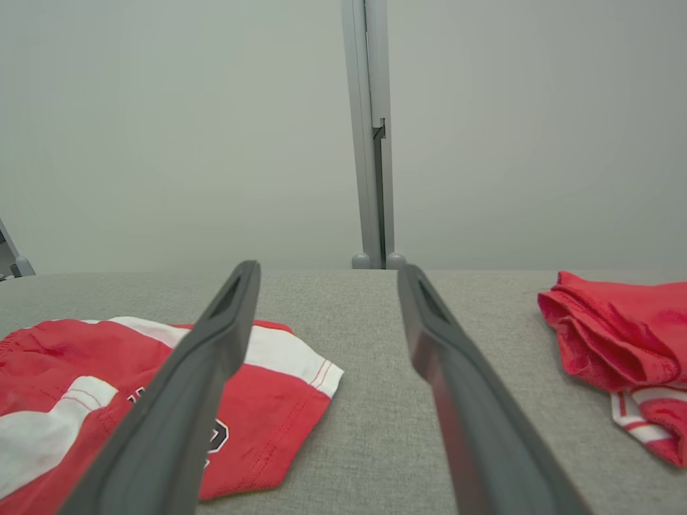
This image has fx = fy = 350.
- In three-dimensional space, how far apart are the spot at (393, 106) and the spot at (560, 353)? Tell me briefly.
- Estimated: 46.3 cm.
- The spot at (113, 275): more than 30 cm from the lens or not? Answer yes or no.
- yes
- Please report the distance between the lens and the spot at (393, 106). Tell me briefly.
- I'd say 57.4 cm.
